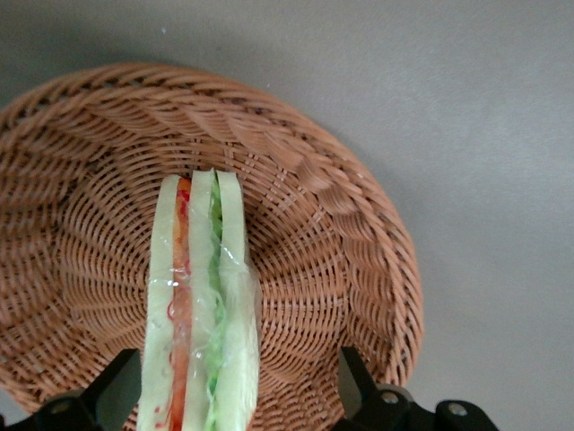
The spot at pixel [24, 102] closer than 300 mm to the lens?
Yes.
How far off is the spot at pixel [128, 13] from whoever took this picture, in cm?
Close to 20.2 cm.
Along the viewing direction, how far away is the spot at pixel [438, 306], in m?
The spot at pixel [438, 306] sits about 0.254 m away.
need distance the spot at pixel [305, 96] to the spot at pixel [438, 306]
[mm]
They're about 176 mm apart.
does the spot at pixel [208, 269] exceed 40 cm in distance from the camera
No.
